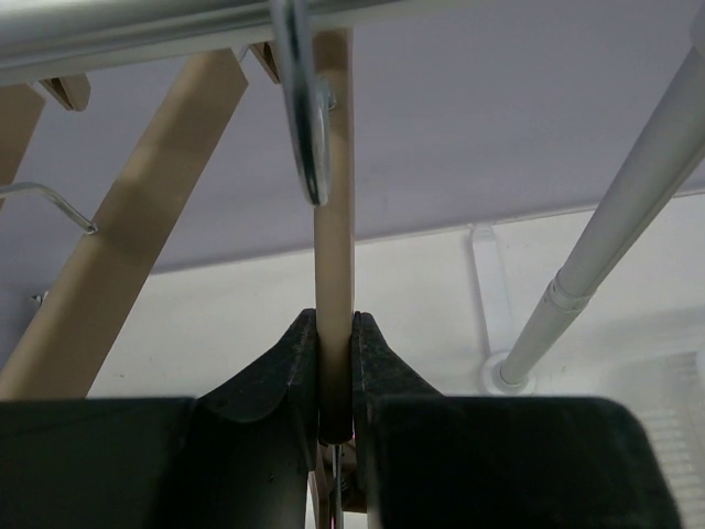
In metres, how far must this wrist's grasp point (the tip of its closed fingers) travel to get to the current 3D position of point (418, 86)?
0.280

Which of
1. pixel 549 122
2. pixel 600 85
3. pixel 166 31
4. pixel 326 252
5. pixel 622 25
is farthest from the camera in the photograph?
pixel 549 122

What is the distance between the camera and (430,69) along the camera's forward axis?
1.145 feet

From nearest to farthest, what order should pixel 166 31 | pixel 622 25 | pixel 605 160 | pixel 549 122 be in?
pixel 166 31
pixel 622 25
pixel 549 122
pixel 605 160

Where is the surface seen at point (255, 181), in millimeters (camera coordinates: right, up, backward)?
(-105, 93, -449)

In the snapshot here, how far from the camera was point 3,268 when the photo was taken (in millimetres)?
528

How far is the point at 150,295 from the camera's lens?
562mm

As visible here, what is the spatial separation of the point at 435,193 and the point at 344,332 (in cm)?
41.1

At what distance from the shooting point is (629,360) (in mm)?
467

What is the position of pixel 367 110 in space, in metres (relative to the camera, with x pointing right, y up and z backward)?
(0.010, 0.142, -0.381)

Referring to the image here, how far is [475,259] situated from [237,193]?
0.944 feet

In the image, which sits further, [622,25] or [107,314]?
[622,25]

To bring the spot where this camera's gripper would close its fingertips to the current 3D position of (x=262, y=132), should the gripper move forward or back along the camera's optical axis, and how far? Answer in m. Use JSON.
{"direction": "forward", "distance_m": 0.242}

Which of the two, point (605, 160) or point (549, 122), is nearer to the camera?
point (549, 122)

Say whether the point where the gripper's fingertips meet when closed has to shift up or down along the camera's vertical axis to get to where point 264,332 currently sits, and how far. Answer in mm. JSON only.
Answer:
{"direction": "down", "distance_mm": 59}

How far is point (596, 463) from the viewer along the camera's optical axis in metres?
0.031

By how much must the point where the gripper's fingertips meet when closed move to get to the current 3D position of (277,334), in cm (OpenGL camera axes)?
(-9.0, -6.1, -37.5)

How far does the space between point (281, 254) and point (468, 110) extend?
29.6cm

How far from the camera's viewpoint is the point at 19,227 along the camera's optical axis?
1.530 feet

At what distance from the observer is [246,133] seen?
1.282 ft

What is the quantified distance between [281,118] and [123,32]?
315mm

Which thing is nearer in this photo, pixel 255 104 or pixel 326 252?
pixel 326 252

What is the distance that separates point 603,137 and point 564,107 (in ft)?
0.244

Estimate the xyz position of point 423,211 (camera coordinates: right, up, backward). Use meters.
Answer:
(0.083, 0.073, -0.528)

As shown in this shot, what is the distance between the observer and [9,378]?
0.349 feet

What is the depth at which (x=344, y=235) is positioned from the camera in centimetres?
11.1
